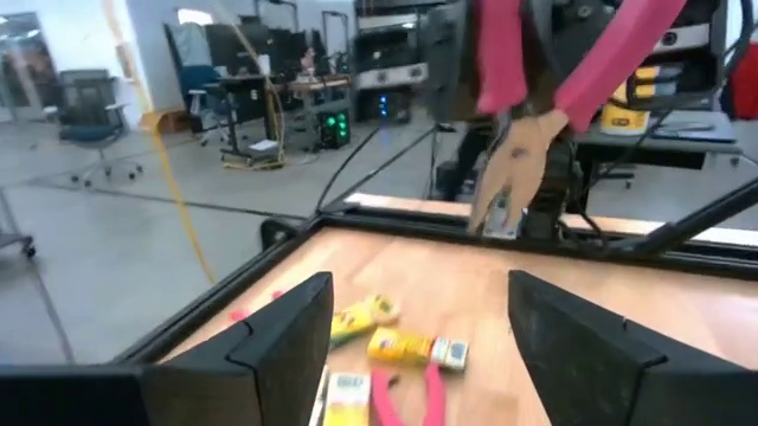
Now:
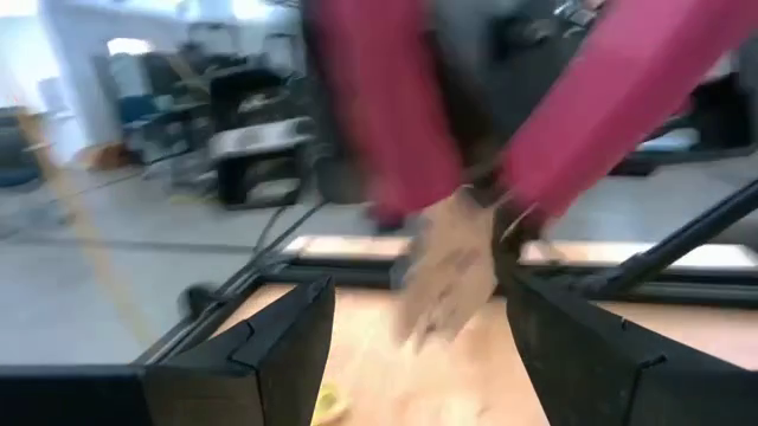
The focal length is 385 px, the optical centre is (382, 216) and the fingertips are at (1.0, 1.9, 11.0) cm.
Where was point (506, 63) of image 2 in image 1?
[559, 34]
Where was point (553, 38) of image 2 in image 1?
[594, 15]
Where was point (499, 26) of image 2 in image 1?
[556, 10]
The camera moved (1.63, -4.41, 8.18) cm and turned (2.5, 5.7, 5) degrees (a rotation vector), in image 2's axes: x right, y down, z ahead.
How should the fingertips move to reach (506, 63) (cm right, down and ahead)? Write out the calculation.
Match in image 1: (559, 34)
Lens distortion: too large to triangulate
Estimated depth ≈ 10.7 cm
Right of the camera = (x − centre x) × depth / focal length = (506 − 382) × 10.7 / 385 = 3.4 cm
Down from the camera = (y − centre y) × depth / focal length = (63 − 216) × 10.7 / 385 = -4.3 cm
Offset = (right, down, depth) − fingertips = (3.4, -4.3, 10.7) − (1.0, 1.9, 11.0) = (2.4, -6.2, -0.3) cm
Is that point where the fingertips would close? no
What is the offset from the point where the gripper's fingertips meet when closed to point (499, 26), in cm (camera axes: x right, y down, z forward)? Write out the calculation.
Match in image 1: (556, 10)
Lens distortion: small, but there's too little parallax to triangulate reliably
Estimated depth ≈ 10.4 cm
Right of the camera = (x − centre x) × depth / focal length = (499 − 382) × 10.4 / 385 = 3.2 cm
Down from the camera = (y − centre y) × depth / focal length = (26 − 216) × 10.4 / 385 = -5.1 cm
Offset = (right, down, depth) − fingertips = (3.2, -5.1, 10.4) − (1.0, 1.9, 11.0) = (2.2, -7.0, -0.6) cm
Is that point where the fingertips would close? no
